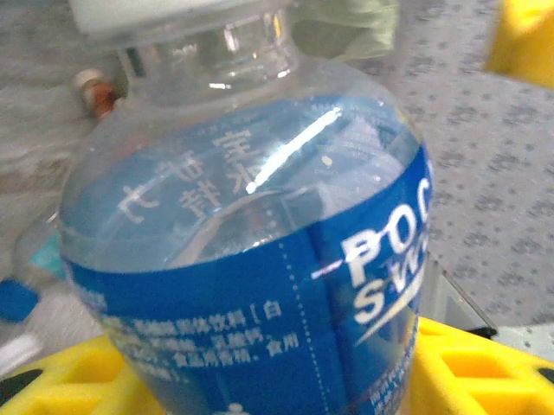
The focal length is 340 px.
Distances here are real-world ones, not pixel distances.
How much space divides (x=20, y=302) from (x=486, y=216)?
28.75 inches

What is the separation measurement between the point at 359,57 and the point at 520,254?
57.2cm

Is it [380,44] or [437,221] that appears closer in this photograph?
[380,44]

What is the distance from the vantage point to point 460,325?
2.263 ft

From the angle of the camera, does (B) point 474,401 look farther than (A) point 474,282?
No

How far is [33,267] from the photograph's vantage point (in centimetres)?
29.9

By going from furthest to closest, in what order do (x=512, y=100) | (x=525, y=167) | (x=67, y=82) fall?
1. (x=525, y=167)
2. (x=512, y=100)
3. (x=67, y=82)

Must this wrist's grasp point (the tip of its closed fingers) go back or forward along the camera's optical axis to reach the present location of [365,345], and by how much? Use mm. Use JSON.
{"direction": "back", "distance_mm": 43}

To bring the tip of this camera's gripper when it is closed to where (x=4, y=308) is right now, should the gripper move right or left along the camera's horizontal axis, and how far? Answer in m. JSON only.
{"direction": "left", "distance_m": 0.200}

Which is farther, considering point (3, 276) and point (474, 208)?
point (474, 208)

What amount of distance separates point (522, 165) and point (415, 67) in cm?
25.6

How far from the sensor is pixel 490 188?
636 millimetres

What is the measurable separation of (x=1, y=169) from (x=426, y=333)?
0.395m

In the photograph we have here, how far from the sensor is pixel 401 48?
591mm

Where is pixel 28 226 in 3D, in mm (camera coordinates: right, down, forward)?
(-236, 17, 312)

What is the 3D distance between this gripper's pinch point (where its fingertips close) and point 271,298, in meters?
0.056

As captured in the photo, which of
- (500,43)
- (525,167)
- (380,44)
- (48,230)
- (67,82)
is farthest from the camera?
(525,167)

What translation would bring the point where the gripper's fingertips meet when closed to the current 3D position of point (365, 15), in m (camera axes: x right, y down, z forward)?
(0.075, -0.209, 0.210)

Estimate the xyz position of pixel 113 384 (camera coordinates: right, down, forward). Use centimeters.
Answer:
(-3.0, 3.2, 6.0)

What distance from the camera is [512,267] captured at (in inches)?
27.13

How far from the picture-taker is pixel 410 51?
58.7cm

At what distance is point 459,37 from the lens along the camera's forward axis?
0.546 metres

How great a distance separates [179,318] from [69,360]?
4.2cm

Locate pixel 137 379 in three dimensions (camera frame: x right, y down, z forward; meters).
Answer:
(-0.028, 0.033, 0.065)

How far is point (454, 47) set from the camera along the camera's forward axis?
556mm

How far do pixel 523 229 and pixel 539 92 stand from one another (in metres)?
0.258

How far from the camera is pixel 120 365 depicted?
6.7 centimetres
